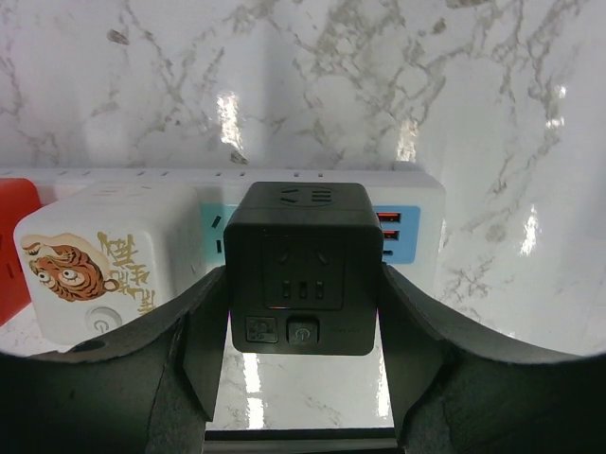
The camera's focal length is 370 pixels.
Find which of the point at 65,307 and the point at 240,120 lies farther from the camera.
point at 240,120
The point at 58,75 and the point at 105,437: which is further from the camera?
point at 58,75
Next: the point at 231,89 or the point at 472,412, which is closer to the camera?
point at 472,412
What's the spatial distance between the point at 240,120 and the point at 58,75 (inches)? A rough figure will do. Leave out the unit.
4
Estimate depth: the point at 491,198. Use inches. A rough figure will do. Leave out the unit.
9
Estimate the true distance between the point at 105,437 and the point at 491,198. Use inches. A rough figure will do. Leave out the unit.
9
